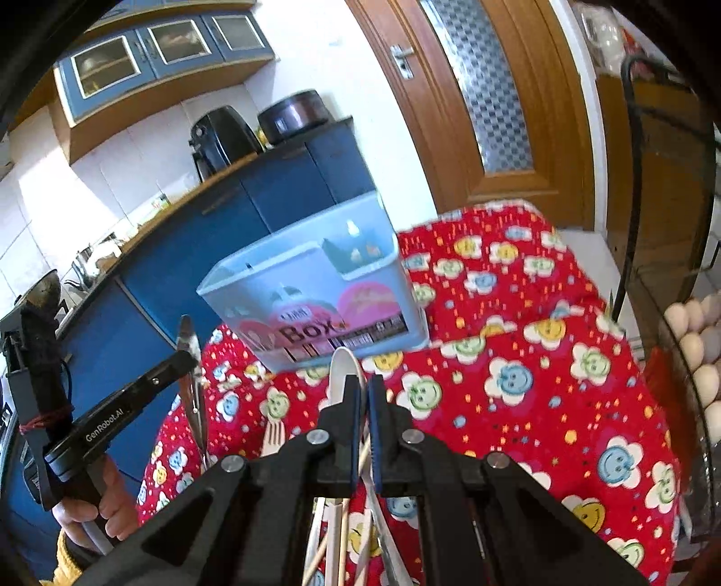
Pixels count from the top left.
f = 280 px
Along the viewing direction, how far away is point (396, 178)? 52.7 inches
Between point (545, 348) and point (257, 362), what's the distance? 13.6 inches
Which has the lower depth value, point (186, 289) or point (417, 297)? point (417, 297)
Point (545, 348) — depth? 7.5 inches
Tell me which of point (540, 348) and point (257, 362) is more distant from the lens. point (257, 362)
